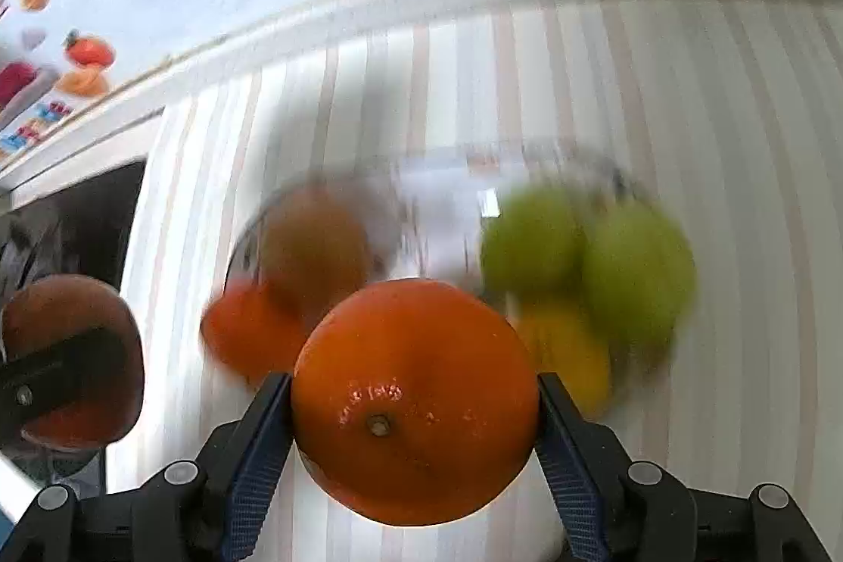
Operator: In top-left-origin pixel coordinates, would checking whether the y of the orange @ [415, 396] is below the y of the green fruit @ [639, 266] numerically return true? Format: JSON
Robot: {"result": "no"}
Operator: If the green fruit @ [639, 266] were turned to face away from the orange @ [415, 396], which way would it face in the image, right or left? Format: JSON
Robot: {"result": "right"}
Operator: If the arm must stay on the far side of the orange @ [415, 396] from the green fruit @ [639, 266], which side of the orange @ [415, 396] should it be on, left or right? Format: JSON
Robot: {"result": "left"}
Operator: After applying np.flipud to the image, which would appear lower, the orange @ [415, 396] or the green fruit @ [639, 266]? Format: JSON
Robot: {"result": "the green fruit"}
